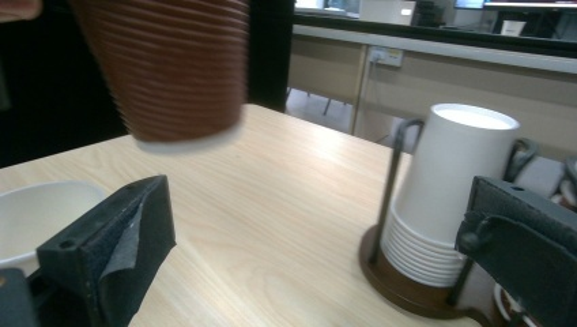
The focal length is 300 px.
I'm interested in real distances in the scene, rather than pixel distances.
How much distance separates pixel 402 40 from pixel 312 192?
4.395 feet

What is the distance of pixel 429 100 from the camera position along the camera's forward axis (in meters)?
1.502

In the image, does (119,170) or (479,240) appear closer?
(479,240)

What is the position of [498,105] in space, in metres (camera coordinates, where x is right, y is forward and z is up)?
(0.948, 1.324, 0.262)

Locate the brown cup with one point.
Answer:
(169, 67)

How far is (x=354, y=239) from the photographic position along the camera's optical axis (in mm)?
298

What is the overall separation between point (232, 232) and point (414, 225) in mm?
171

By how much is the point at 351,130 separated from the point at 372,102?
0.200 meters

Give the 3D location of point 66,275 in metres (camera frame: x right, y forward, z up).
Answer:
(-0.038, 0.051, -0.019)

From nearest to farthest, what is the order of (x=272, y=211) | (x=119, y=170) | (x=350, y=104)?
(x=272, y=211)
(x=119, y=170)
(x=350, y=104)

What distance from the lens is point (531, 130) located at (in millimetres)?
1282

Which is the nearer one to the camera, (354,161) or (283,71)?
(354,161)

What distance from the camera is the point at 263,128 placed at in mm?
552

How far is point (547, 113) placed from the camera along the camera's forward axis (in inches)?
48.26

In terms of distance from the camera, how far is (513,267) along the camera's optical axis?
7.4cm

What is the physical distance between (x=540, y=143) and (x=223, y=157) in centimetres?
146.1

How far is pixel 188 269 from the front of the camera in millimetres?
257

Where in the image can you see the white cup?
(34, 210)

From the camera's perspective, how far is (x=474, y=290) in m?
0.231
